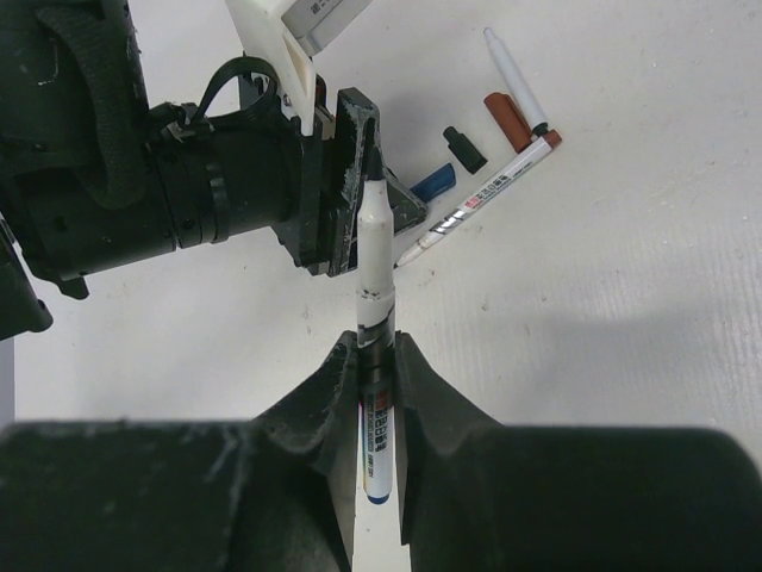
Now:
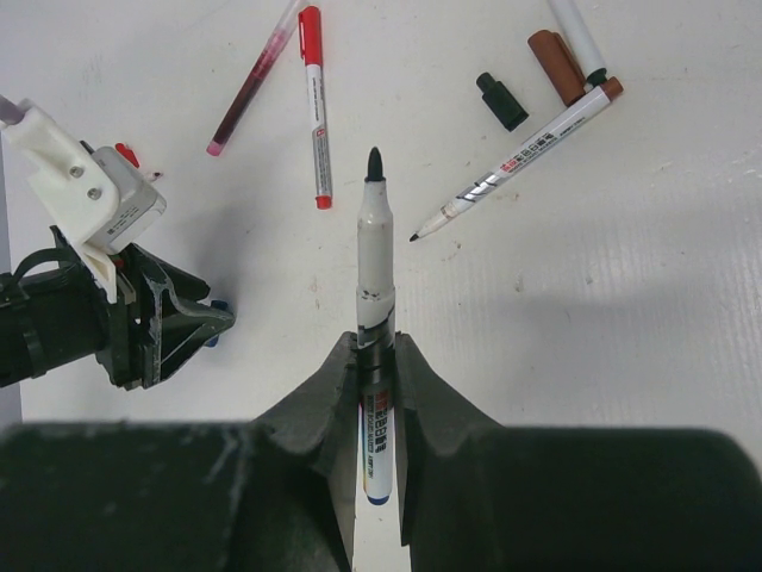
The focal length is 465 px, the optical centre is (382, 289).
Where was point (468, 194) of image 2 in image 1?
[439, 228]
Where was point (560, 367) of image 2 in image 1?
[523, 375]
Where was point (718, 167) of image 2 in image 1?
[640, 200]
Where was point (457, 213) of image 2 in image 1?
[430, 245]
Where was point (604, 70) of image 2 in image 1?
[545, 124]
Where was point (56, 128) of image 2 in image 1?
moved
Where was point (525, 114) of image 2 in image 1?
[484, 160]
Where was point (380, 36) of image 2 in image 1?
hidden
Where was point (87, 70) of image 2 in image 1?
hidden
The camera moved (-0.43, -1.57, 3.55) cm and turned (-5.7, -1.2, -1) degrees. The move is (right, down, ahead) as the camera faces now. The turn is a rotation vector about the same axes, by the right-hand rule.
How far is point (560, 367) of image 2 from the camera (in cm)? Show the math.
Match in image 1: (523, 375)
Lens distortion: small
With the camera's turn undone = (523, 375) rotated by (5.7, 1.2, 1) degrees = (531, 331)
Parallax in y = 331 - 367 = -36 px
Pixels from centre = 331 - 289 = 42 px
Depth = (focal length · move down - pixels from centre · move ahead) / parallax = (465 · (-1.57) - 42 · 3.55) / (-36) = (-730.05 - 149.1) / (-36) = -879.15 / (-36) = 24.4 cm
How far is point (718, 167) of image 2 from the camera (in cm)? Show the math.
Match in image 1: (640, 200)
Lens distortion: small
With the camera's turn undone = (640, 200) rotated by (5.7, 1.2, 1) degrees = (661, 154)
Parallax in x = 661 - 718 = -57 px
Pixels from centre = 661 - 382 = 279 px
Depth = (focal length · move right - pixels from centre · move ahead) / parallax = (465 · (-0.43) - 279 · 3.55) / (-57) = (-199.95 - 990.45) / (-57) = -1190.4 / (-57) = 20.9 cm
